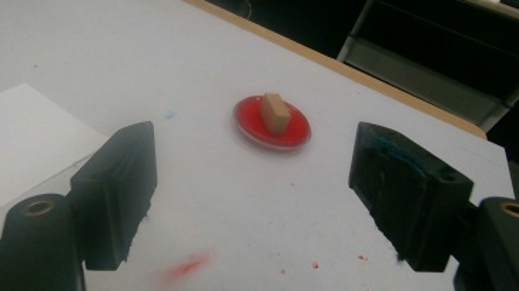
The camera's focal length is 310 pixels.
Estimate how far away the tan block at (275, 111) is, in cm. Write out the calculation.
Actual size ≈ 3.8 cm
Edge pixels: (275, 94), (275, 133)
Size in pixels = 133 − 94 = 39 px
Distance = focal length × actual size ÷ size in pixels = 310 × 3.8 ÷ 39 = 30.2 cm
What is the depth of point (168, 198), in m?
0.226
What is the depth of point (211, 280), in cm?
18.8
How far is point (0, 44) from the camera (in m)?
0.325
